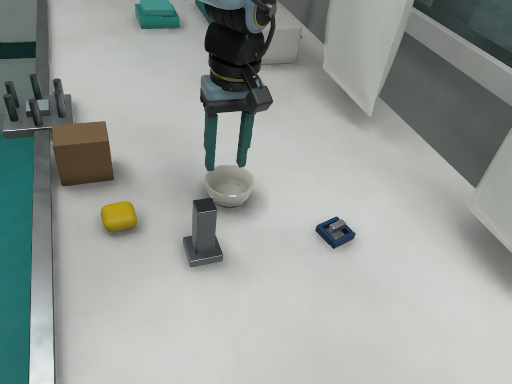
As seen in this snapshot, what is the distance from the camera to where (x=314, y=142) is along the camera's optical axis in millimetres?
983

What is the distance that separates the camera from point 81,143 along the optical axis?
0.739 metres

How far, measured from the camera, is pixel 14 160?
83.28 inches

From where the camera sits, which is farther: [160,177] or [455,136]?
[455,136]

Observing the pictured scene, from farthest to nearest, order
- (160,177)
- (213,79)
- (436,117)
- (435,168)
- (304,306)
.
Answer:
(436,117)
(435,168)
(160,177)
(304,306)
(213,79)

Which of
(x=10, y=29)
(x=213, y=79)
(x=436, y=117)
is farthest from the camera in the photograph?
(x=10, y=29)

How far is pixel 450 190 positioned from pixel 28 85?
6.696ft

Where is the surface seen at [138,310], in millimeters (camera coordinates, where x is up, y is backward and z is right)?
(-167, -615, -165)

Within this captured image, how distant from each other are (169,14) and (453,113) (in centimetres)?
102.4

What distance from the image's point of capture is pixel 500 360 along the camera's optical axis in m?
0.621

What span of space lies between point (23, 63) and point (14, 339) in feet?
4.288

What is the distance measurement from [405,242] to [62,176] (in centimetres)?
61.8

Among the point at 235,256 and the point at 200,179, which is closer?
the point at 235,256

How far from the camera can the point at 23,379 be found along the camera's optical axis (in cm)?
135.6

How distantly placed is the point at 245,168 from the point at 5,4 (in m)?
1.660

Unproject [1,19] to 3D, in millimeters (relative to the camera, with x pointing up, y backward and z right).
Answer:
(762, -1929, -1125)

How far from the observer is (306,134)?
1.004 m

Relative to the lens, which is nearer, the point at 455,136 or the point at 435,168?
the point at 435,168

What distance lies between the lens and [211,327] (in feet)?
1.994

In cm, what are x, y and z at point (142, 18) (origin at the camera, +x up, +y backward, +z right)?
(52.5, -132.2, -34.4)

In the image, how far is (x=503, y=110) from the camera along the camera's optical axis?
1356mm

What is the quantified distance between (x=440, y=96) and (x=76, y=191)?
1.330 metres

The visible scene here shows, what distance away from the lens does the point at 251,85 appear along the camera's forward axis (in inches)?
21.20
